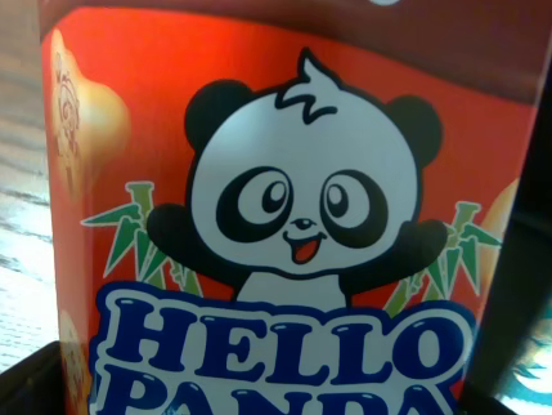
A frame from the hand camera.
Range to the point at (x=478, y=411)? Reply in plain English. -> The depth of the point at (x=478, y=411) is 6.7 cm.
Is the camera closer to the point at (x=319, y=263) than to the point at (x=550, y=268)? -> Yes
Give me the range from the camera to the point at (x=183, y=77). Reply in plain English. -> The camera depth at the point at (x=183, y=77) is 5.5 cm.
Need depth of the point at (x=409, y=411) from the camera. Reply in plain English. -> Seen from the camera, the point at (x=409, y=411) lies at a depth of 6.7 cm.
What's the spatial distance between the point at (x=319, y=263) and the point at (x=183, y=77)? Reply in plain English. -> Measured in 3D, the distance from the point at (x=319, y=263) to the point at (x=183, y=77) is 3.2 cm.
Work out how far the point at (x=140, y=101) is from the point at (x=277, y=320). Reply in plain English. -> distance from the point at (x=140, y=101) to the point at (x=277, y=320) is roughly 3.6 cm
